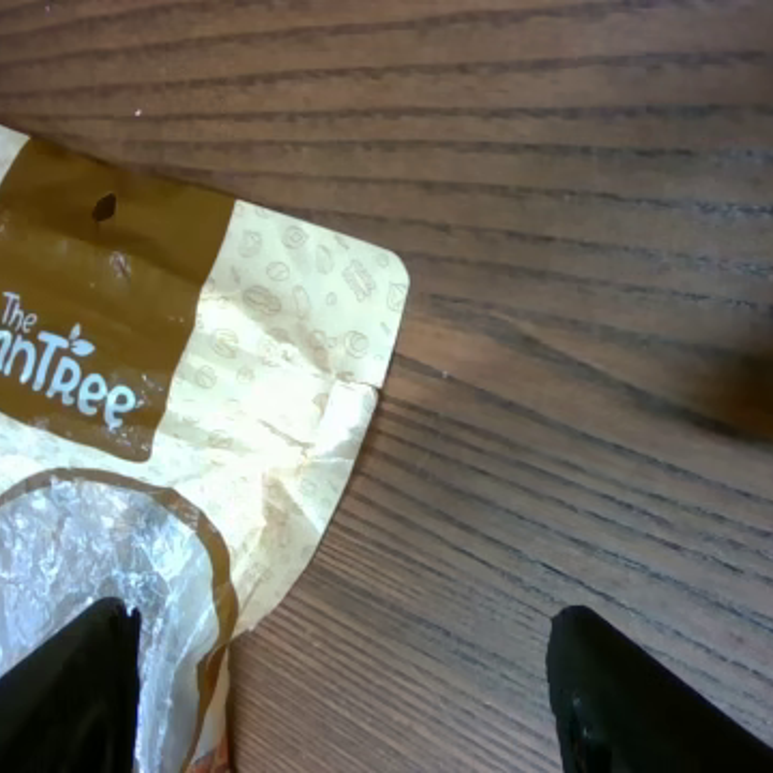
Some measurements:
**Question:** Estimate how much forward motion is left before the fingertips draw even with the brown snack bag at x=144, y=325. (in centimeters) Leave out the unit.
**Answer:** 8

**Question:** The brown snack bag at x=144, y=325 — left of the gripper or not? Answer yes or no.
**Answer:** yes

